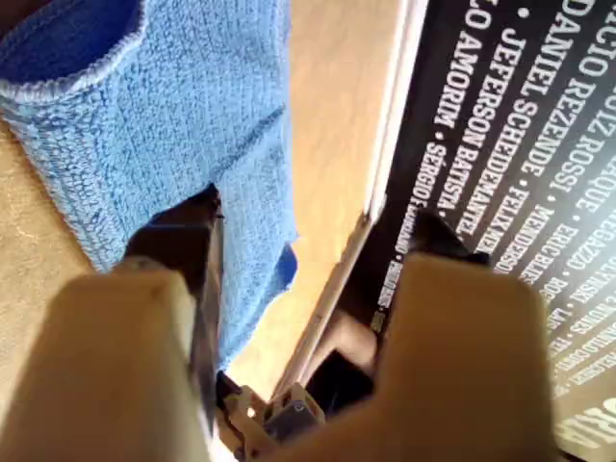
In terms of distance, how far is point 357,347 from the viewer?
3.903 ft

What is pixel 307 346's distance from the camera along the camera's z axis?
28.30 inches

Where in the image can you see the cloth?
[184, 115]
